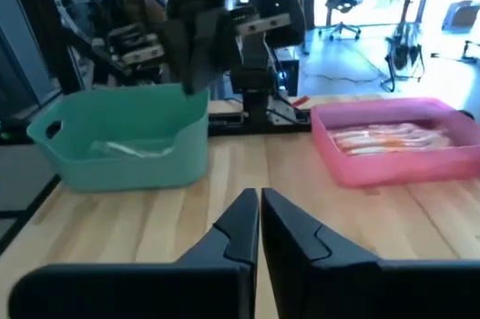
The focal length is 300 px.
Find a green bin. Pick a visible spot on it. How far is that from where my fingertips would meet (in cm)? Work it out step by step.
Where the fingertips would meet: pixel (264, 202), depth ≈ 10.9 cm
Green bin: pixel (119, 136), depth ≈ 60.8 cm
Forward = object depth - fingertip depth = 60.8 - 10.9 = 49.9 cm
Right of the fingertips ≈ -25.0 cm
Down from the fingertips ≈ -5.1 cm
Straight-line distance = √(forward² + right² + down²) = √(49.9² + (-25.0)² + (-5.1)²) = 56.0 cm
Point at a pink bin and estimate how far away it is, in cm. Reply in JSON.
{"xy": [457, 163], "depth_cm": 44.9}
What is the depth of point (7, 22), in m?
2.722
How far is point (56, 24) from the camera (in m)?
0.507
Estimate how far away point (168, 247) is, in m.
0.391
